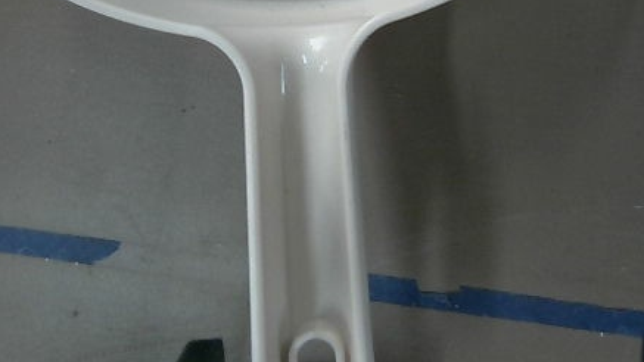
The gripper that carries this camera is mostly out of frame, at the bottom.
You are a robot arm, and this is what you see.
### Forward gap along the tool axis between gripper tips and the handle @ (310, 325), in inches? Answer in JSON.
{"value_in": 0.7}

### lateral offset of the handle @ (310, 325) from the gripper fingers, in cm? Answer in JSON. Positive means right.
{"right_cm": -2.9}

